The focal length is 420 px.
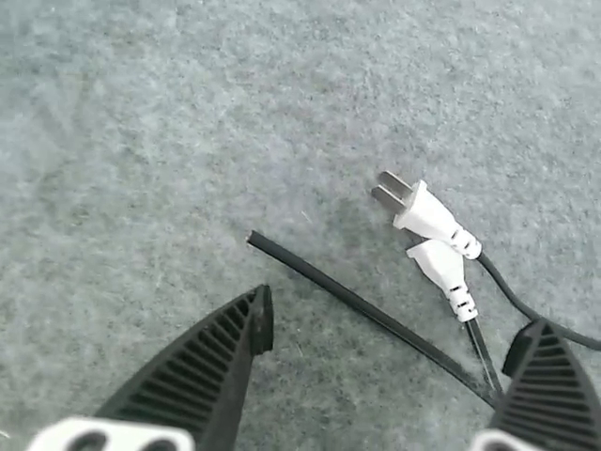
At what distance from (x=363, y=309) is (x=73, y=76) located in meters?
0.14

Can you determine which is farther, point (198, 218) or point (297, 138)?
point (297, 138)

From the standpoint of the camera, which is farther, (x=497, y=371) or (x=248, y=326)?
(x=497, y=371)

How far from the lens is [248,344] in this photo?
4.37 inches

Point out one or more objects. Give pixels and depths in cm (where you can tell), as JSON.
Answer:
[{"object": "black cable", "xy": [358, 302]}, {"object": "two-prong plug", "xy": [422, 209], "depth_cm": 16.3}]

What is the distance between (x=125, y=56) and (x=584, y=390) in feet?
0.60

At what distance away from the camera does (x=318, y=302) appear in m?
0.16

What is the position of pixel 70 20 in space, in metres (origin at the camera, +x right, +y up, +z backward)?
(-0.093, 0.081, -0.166)

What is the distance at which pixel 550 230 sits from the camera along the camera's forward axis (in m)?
0.21

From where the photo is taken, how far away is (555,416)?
0.08 meters

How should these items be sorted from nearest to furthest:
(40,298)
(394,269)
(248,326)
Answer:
1. (248,326)
2. (40,298)
3. (394,269)

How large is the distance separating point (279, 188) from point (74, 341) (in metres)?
0.09

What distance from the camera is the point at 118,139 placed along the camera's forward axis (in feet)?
0.52

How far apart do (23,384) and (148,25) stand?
0.14 metres

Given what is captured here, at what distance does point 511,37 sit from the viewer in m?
0.25

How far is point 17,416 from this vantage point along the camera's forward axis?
122 millimetres

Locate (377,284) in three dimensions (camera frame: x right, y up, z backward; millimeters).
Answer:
(27, -23, -171)

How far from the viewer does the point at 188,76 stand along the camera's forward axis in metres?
0.17
